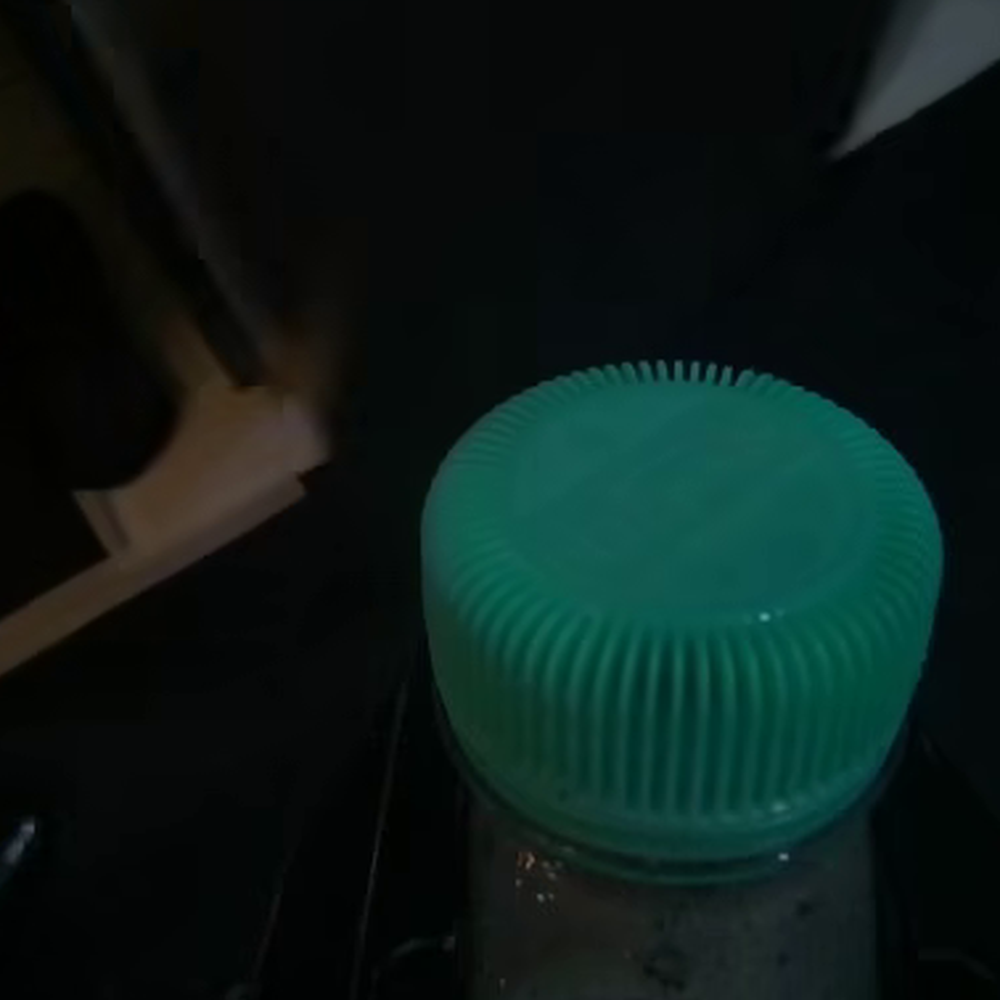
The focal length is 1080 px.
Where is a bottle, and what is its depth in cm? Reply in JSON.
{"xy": [667, 958], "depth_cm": 6.7}
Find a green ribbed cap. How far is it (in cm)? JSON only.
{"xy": [675, 591], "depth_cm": 6.3}
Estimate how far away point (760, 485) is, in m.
0.070
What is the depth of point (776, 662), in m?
0.060
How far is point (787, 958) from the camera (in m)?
0.067
